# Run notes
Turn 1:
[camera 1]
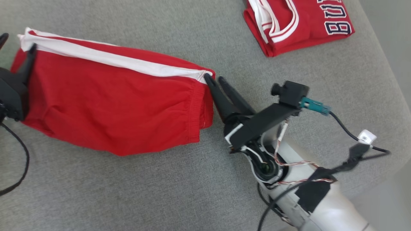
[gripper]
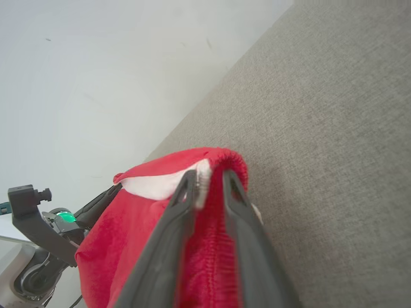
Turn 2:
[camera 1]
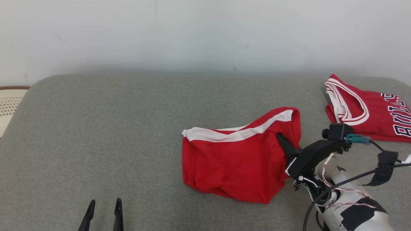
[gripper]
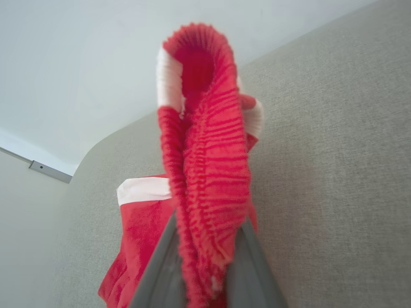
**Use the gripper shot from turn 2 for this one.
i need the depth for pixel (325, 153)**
About 157 millimeters.

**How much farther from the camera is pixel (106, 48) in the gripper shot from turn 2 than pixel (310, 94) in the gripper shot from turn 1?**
349 millimeters.

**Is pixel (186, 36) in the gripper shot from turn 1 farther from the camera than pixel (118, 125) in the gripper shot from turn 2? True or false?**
False.

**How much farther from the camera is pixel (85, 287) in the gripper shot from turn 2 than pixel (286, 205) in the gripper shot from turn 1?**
130 millimeters.

